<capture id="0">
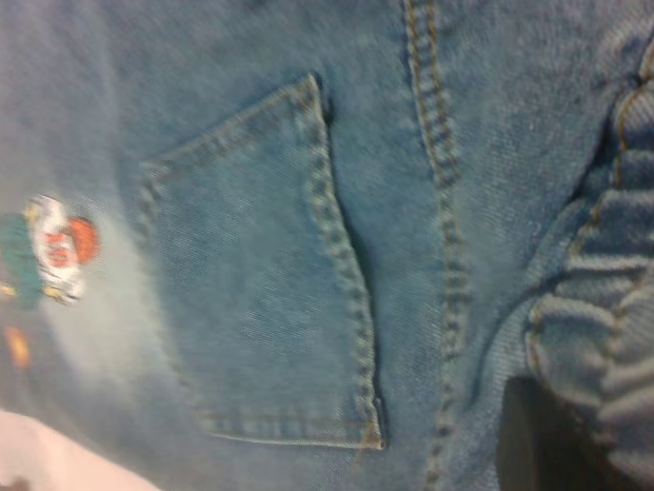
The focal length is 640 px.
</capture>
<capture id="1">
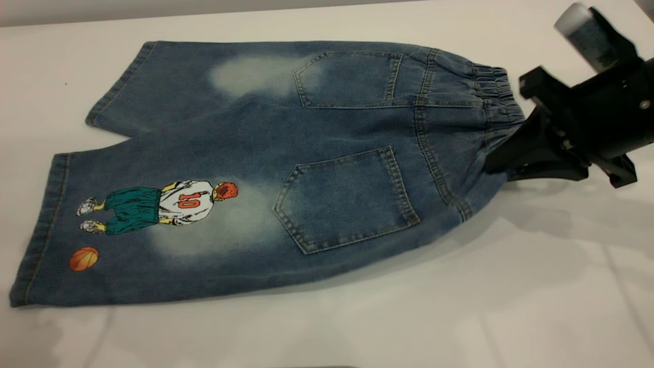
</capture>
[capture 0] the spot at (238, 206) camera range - 24.7 cm
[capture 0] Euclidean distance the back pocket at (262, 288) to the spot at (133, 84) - 10.8 cm
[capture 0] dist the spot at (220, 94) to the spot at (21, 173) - 19.5 cm
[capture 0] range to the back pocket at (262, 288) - 24.3 cm
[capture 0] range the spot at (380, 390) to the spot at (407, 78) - 10.1 cm
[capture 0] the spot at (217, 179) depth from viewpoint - 25.6 cm
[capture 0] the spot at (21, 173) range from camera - 37.4 cm
